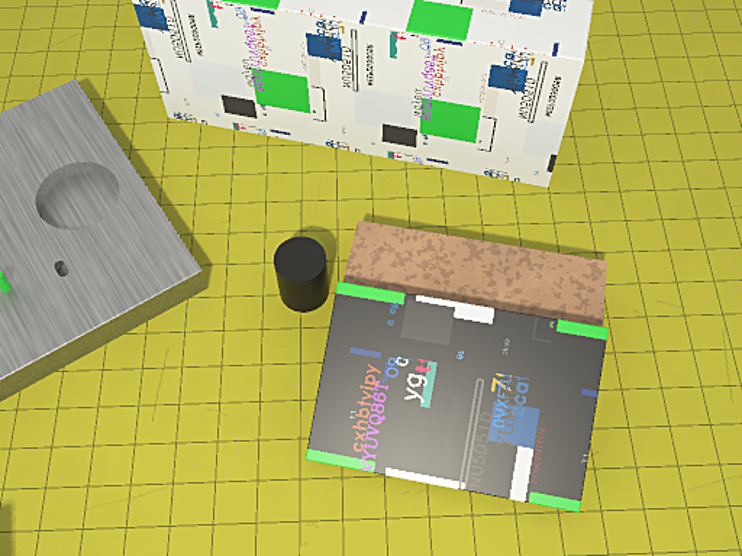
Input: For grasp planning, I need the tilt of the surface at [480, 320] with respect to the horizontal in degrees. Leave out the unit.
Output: 25
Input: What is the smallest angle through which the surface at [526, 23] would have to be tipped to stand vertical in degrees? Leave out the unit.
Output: 90
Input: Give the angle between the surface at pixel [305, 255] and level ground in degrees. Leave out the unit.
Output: 0
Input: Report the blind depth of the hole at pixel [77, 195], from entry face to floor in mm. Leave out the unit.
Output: 10
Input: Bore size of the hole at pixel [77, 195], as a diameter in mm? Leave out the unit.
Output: 46
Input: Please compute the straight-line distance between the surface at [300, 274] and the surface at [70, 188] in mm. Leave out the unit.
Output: 155
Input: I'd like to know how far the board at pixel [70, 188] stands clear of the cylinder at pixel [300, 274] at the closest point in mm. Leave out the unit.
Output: 39
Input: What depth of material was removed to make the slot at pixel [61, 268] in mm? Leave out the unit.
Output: 7
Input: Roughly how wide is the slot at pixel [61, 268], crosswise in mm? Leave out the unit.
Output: 6
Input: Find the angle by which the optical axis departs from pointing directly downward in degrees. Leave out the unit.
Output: 30
